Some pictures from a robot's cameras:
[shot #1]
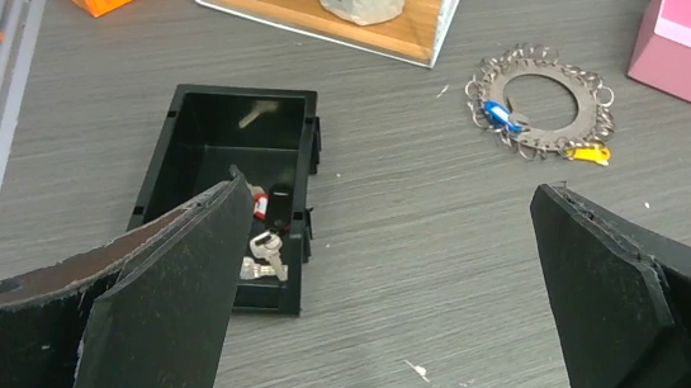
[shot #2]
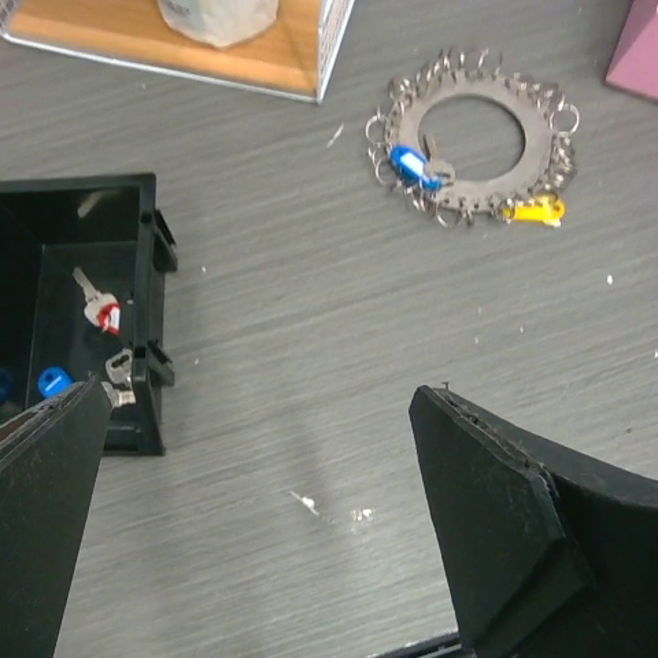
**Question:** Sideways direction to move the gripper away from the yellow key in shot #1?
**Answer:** Left

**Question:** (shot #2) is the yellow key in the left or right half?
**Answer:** Right

